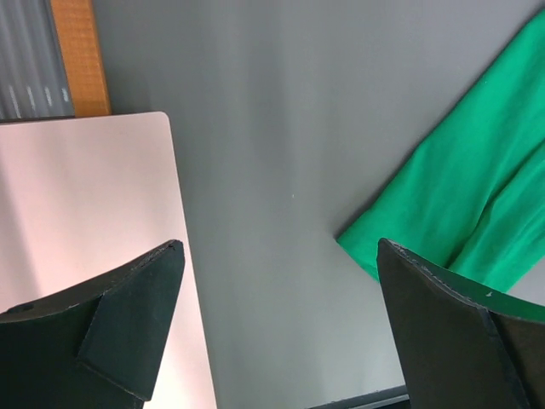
> how far away is the spot at (323,134) from the camera in this shot
267 mm
> So how far away from us is the spot at (171,207) in this picture?
236 mm
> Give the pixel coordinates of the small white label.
This photo doesn't show any small white label.
